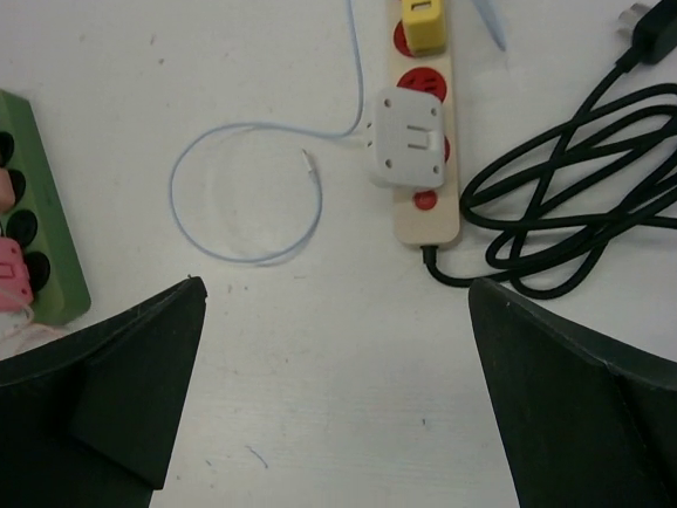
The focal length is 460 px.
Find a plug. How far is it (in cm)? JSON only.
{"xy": [657, 28], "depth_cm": 28.8}
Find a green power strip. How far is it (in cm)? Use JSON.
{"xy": [35, 224], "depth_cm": 41.8}
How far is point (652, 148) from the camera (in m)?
0.308
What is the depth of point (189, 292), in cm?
13.4
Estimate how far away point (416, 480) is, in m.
0.325
